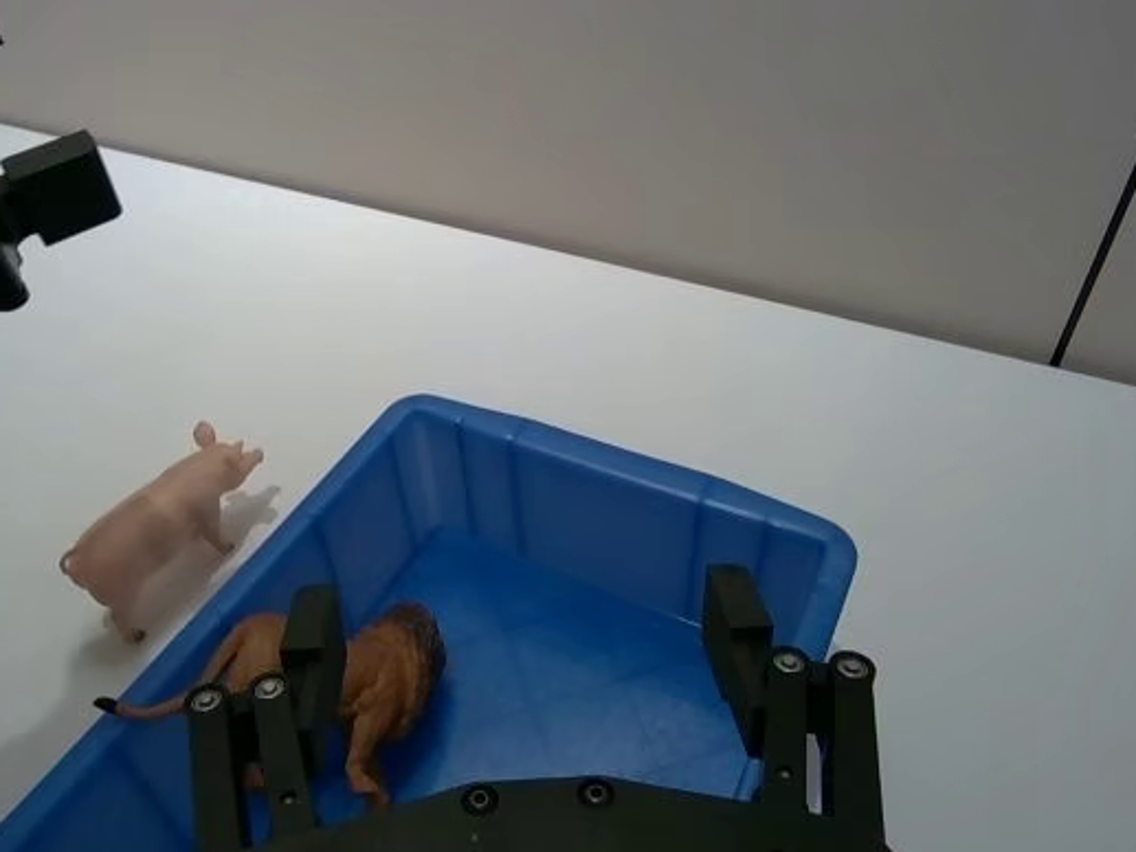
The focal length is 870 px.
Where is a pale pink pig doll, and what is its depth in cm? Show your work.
Location: (176, 512)
Endpoints: (99, 600), (248, 451)
Apparent size = sqrt((248 - 99)**2 + (600 - 451)**2) = 211 px
Real size ~ 8.5 cm
Distance from the camera = focal length * real size / apparent size = 870 * 8.5 / 211 = 35.0 cm
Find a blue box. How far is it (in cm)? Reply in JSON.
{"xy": [557, 547], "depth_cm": 34.9}
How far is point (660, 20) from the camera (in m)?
0.45
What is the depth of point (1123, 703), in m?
0.30
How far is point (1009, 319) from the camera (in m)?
0.45
